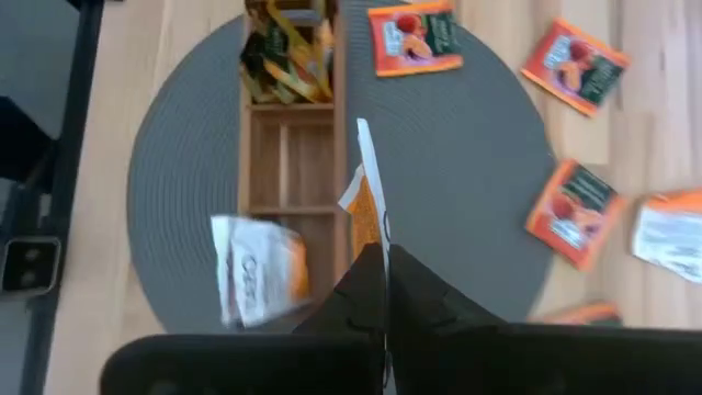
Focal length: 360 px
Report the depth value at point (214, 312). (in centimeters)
around 29.3 cm

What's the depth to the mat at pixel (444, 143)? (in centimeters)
around 30.9 cm

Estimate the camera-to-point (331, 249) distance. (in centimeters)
around 26.7 cm

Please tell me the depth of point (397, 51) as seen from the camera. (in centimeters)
around 31.4 cm

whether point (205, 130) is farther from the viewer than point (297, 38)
yes

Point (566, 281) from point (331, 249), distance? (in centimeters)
around 20.0 cm

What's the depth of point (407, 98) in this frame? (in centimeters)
around 31.4 cm

